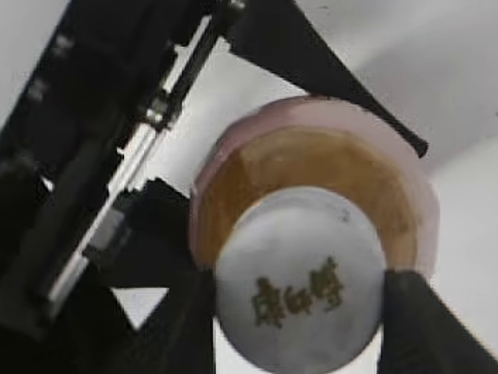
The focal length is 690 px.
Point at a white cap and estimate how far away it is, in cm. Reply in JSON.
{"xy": [299, 270], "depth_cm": 10.9}
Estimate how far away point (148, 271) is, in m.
0.20
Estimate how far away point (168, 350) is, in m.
0.09
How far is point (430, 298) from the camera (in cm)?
10.5
